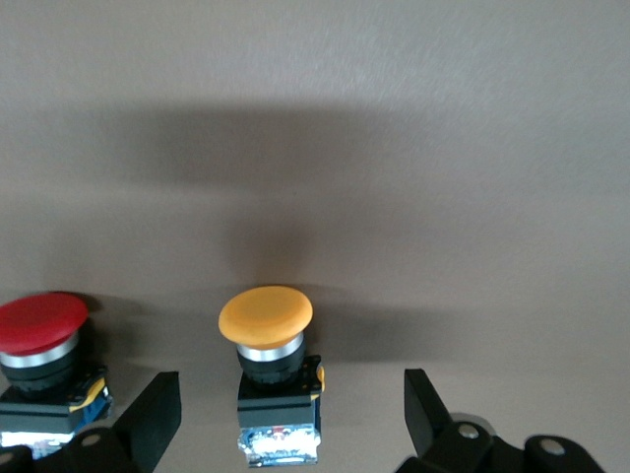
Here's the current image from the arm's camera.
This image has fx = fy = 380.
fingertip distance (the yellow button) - 2.9 centimeters.
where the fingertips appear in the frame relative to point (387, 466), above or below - Above.
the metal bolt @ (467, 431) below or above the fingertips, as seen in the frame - Below.
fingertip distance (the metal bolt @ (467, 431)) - 8.0 centimeters.
